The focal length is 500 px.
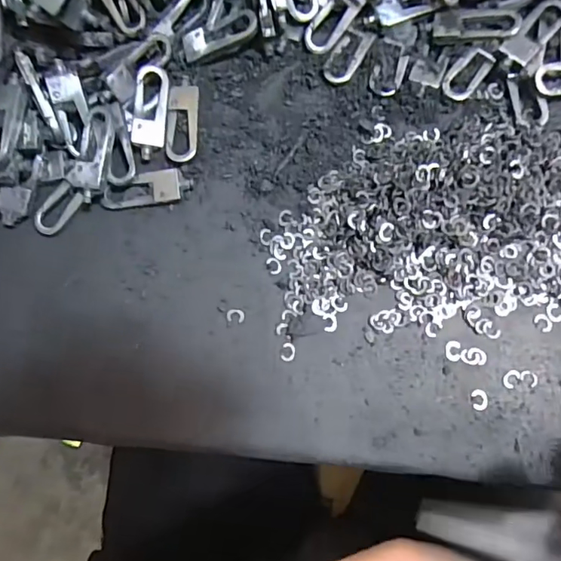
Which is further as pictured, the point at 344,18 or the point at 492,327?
the point at 344,18

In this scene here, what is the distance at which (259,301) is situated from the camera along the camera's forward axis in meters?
0.23

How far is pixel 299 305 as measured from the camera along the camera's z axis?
222 mm

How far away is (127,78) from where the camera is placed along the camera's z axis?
23.6cm

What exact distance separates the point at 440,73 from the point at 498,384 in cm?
14.3

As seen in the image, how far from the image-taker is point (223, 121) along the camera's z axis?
242 mm

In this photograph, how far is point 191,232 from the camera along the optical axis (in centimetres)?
23.4

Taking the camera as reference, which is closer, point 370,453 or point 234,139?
point 370,453

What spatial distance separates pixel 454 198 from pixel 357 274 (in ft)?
0.18

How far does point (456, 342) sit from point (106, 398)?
0.16 meters

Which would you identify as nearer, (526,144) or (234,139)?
(526,144)

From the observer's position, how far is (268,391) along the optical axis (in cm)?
22.0

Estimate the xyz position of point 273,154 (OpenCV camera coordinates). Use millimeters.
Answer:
(-3, -60, 236)

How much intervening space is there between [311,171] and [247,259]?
0.168 feet

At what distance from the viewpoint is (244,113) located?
0.795 feet

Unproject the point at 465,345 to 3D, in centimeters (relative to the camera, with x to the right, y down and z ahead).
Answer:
(8.0, 2.8, 21.4)

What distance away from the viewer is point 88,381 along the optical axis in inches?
8.94

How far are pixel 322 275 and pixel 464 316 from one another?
64 mm

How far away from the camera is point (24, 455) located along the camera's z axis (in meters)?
0.98

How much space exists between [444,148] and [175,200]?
125 millimetres

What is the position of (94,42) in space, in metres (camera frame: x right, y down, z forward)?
(-0.085, -0.108, 0.227)
